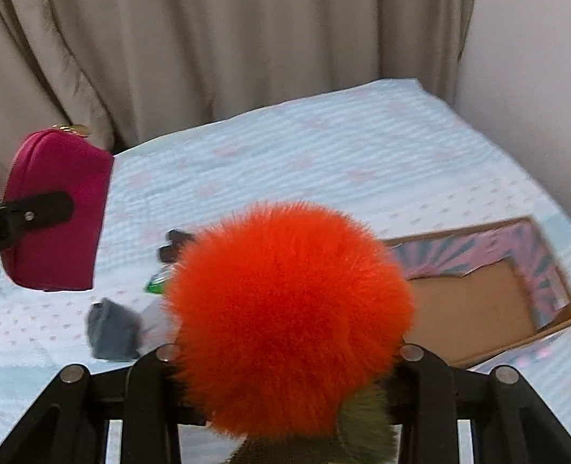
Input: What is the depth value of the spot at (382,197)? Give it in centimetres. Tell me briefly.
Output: Somewhere near 56.2 cm.
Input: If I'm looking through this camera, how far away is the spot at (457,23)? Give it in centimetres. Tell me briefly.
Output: 67.1 cm from the camera.
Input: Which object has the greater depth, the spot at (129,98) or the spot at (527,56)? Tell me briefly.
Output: the spot at (129,98)
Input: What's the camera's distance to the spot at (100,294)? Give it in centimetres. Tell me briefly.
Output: It's about 50.9 cm away.
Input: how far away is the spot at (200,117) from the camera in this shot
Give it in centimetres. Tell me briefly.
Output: Depth: 86.7 cm.
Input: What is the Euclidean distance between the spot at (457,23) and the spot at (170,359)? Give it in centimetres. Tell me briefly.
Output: They're about 97.2 cm apart.
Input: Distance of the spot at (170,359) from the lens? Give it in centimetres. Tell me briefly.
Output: The camera is 8.0 cm from the spot at (170,359).
